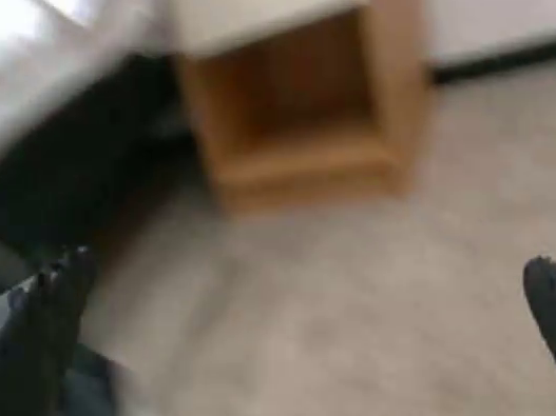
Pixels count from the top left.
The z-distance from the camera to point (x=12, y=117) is 74.7 centimetres.
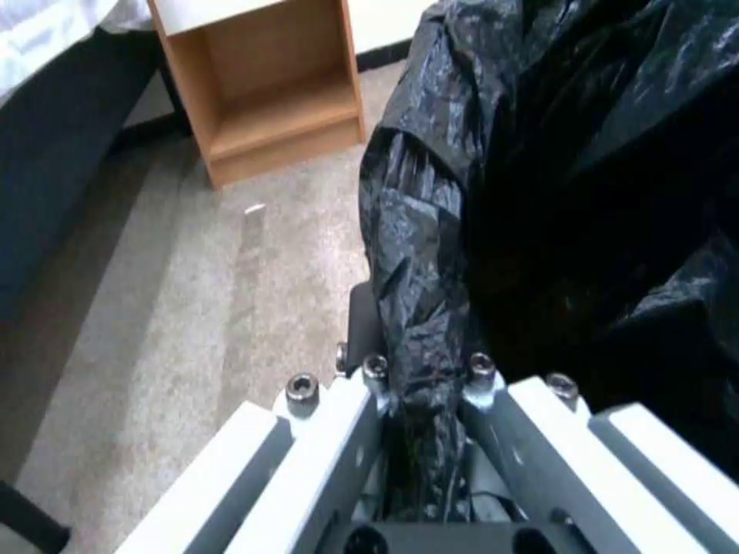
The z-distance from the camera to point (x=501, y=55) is 12.7 centimetres.
